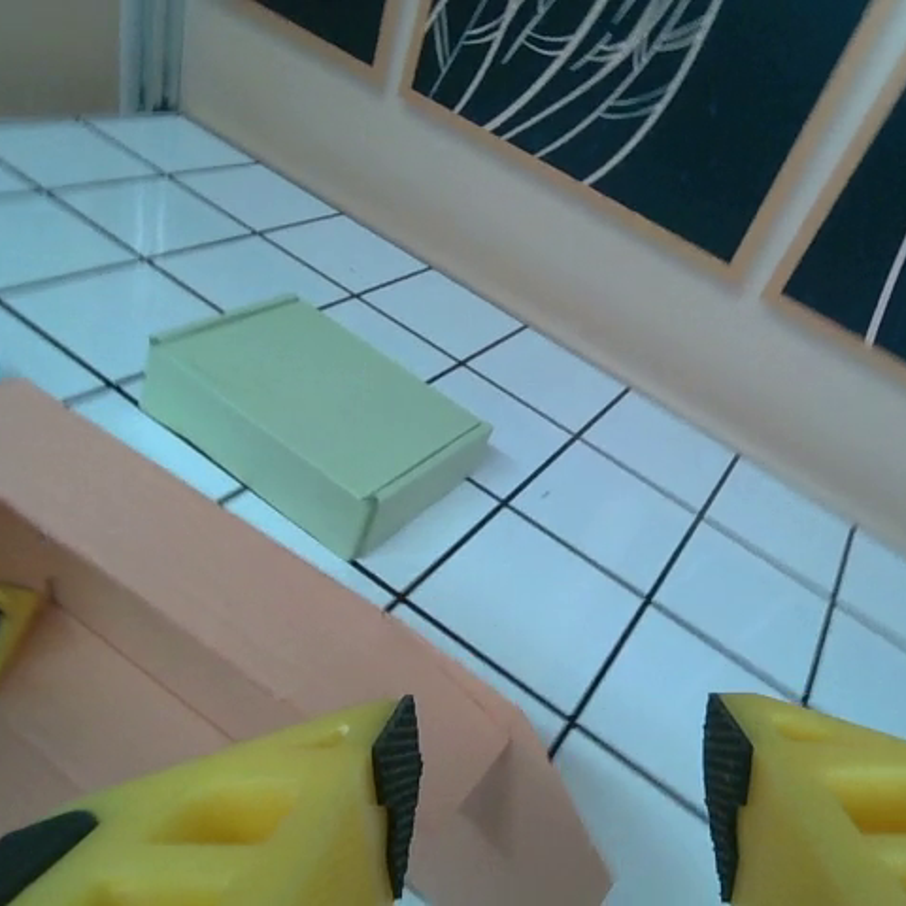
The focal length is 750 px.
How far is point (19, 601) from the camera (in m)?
0.251
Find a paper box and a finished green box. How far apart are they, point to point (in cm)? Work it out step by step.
Paper box: at (133, 687), depth ≈ 27.0 cm
Finished green box: at (321, 423), depth ≈ 37.5 cm
Offset across the image ≈ 10.9 cm
Depth offset = 37.5 − 27.0 = 10.5 cm
Straight-line distance = √(offset across the image² + depth offset²) = √(10.9² + 10.5²) = 15.1 cm
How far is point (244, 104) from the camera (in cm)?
70.5
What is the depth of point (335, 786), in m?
0.067
